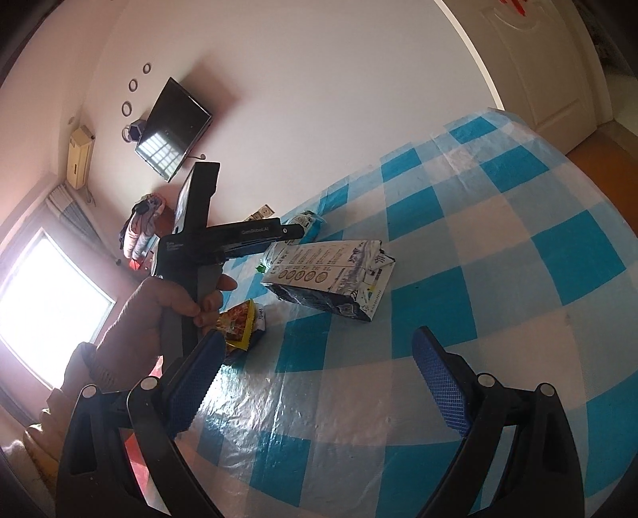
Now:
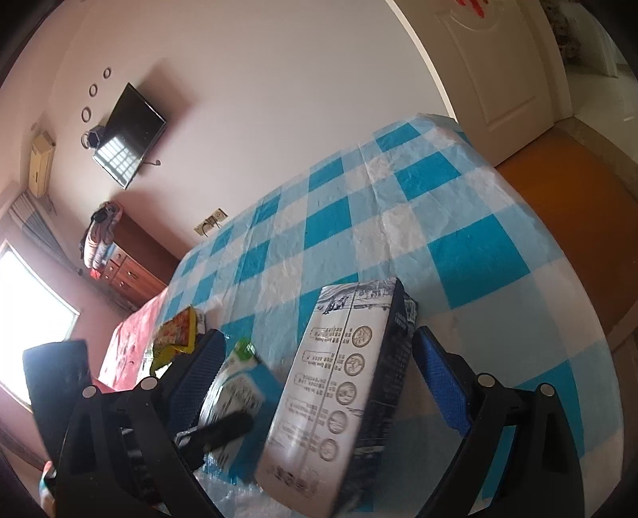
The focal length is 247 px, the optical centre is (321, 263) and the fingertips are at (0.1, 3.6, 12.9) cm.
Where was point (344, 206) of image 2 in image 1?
[431, 196]
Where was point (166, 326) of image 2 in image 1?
[218, 318]
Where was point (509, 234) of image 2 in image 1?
[604, 231]
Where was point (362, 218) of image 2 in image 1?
[454, 209]
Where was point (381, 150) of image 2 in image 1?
[458, 142]
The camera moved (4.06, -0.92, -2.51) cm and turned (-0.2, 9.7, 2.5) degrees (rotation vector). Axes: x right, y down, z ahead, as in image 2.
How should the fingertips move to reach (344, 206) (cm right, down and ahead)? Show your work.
Same point in image 1: (431, 196)
Lens distortion: too large to triangulate
Estimated depth ~ 25.7 cm
Right of the camera ~ 2.5 cm
Down from the camera ~ -6.1 cm
From the fingertips = (right, down, depth) - fingertips = (2.5, -6.1, 25.7) - (0.1, 3.6, 12.9) = (2.4, -9.7, 12.8) cm
Between the fingers? no
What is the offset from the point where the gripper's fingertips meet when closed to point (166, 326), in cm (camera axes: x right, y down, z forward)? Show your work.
Same point in image 1: (218, 318)
Lens distortion: too large to triangulate
Estimated depth ~ 26.9 cm
Right of the camera ~ -20.4 cm
Down from the camera ~ 8.2 cm
From the fingertips = (right, down, depth) - fingertips = (-20.4, 8.2, 26.9) - (0.1, 3.6, 12.9) = (-20.5, 4.6, 14.0) cm
Between the fingers? no
